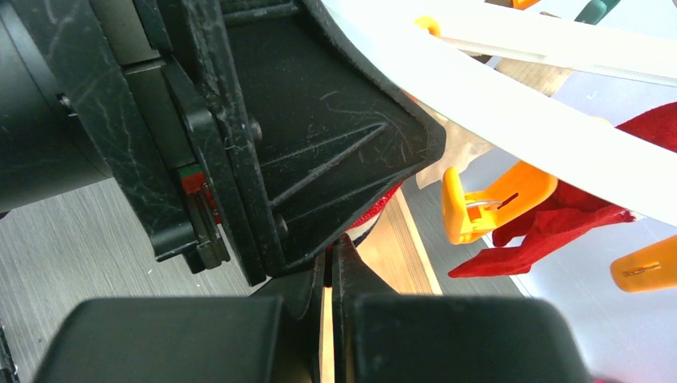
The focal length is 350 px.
What is the distance between the camera and point (611,334)? Reply in plain English.
=> It's about 55.5 cm away.
What is the distance between the camera and point (150,94)? Reply in plain English.
=> It's about 6.5 cm away.
What is the distance between the camera and point (363,164)? Reply in plain English.
=> It's about 9.9 cm away.
What is the distance between the camera and point (412,156)? Reply in plain English.
=> It's about 10.8 cm away.
